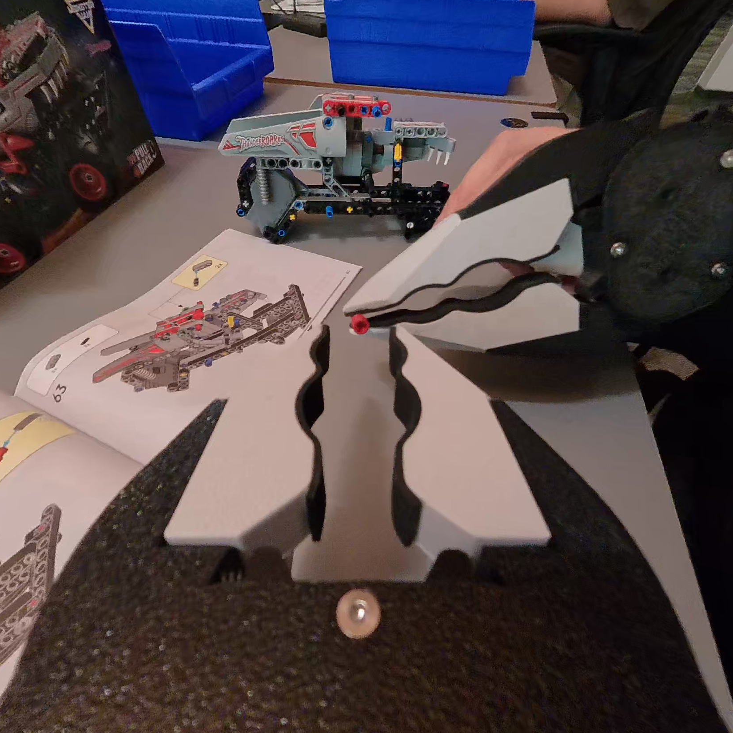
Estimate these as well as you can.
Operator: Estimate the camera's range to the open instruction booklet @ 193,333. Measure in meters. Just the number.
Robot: 0.228
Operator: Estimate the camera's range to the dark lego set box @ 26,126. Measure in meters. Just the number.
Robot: 0.249
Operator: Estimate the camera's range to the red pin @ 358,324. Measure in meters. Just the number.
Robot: 0.165
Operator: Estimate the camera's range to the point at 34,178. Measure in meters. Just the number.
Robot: 0.260
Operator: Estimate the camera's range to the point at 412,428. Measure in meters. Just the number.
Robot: 0.104
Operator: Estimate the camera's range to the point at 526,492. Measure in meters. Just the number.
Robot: 0.072
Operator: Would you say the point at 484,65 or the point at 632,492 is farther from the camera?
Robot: point at 484,65
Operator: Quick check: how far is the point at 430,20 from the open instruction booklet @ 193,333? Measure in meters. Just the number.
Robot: 0.545
